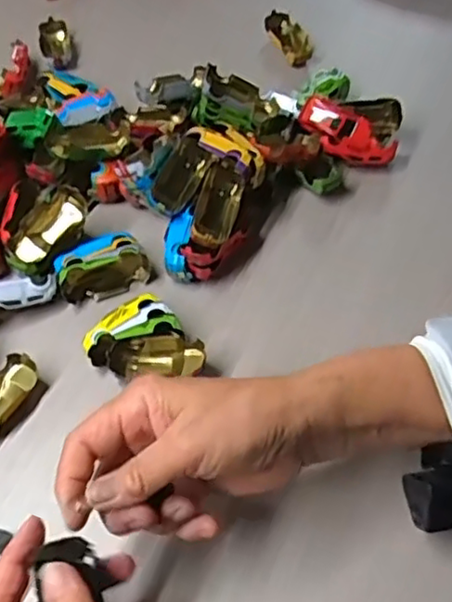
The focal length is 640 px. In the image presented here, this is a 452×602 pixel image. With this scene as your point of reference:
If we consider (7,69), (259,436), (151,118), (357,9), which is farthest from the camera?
(357,9)

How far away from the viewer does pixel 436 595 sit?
339 millimetres

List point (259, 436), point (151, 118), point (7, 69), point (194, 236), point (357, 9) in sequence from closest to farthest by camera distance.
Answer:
1. point (259, 436)
2. point (194, 236)
3. point (151, 118)
4. point (7, 69)
5. point (357, 9)

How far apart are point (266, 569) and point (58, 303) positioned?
0.242 metres

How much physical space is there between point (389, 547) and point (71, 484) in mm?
180

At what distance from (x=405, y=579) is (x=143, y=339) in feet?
0.722

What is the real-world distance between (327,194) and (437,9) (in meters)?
0.254

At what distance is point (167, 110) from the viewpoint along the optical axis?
56.3 cm

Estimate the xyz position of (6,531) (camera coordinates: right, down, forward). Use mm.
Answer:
(-132, 140, 374)

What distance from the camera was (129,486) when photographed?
306mm

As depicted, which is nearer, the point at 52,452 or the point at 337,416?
the point at 337,416

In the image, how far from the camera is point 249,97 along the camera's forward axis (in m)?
0.552

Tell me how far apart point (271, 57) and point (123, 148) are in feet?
0.669

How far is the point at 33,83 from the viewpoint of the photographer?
594 millimetres

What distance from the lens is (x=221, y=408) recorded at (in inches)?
12.01

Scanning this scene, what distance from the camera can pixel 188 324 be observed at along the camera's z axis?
1.589ft

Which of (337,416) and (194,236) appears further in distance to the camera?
(194,236)

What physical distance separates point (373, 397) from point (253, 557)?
11.8 cm

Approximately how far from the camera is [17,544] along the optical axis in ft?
0.979

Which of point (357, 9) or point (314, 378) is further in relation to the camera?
point (357, 9)

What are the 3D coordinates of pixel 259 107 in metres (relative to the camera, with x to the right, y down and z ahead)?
(0.028, -0.158, 0.556)

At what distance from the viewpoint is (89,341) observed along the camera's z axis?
425mm

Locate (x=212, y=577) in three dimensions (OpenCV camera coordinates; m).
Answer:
(-0.008, 0.158, 0.353)
